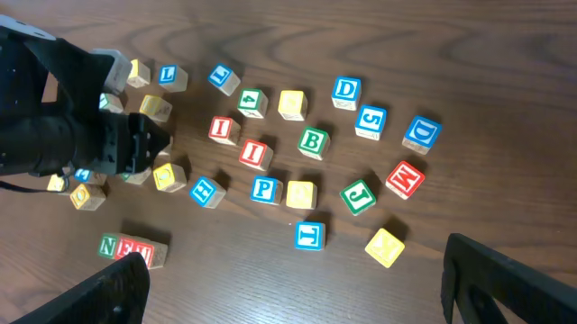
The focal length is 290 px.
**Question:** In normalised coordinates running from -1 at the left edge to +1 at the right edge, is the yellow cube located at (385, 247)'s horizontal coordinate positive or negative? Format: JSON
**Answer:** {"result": "positive"}

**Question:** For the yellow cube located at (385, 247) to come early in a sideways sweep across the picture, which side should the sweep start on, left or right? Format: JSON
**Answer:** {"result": "right"}

